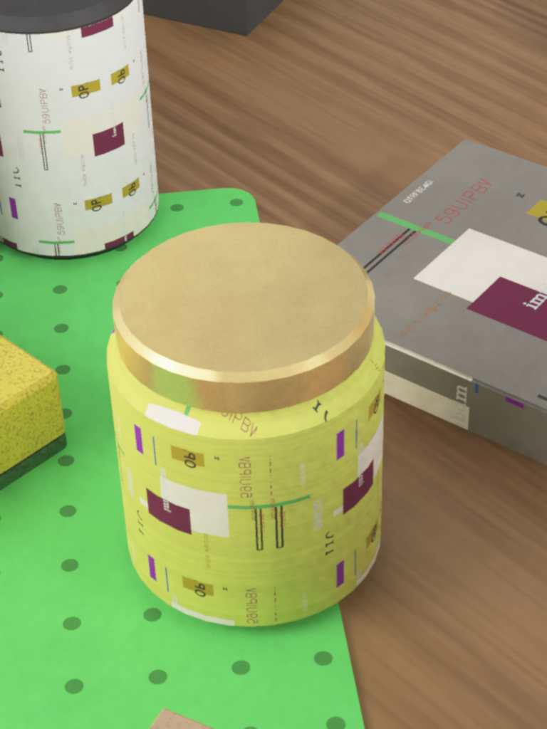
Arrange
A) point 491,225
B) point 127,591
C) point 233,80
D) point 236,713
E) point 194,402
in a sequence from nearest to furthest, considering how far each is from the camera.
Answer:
point 194,402
point 236,713
point 127,591
point 491,225
point 233,80

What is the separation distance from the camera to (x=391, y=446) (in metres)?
0.578

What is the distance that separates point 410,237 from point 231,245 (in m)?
0.156

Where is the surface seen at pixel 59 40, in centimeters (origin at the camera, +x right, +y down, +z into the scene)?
(-7.9, -12.0, 60.2)

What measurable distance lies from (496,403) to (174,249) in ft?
0.455

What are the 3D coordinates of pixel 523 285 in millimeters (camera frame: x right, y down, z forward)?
(93, -30, 608)

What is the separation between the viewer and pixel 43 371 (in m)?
0.558

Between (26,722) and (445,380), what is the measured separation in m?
0.191

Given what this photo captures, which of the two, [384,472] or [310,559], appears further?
[384,472]

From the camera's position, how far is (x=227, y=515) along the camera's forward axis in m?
0.475

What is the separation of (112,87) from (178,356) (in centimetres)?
20.4

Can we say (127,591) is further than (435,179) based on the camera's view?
No

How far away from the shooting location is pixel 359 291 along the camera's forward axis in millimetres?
474

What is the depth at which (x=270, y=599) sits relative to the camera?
497mm

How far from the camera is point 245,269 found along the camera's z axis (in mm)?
484

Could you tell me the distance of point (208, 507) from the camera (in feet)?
1.556

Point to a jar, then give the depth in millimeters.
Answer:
[248, 421], 456 millimeters

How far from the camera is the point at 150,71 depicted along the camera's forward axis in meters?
0.792
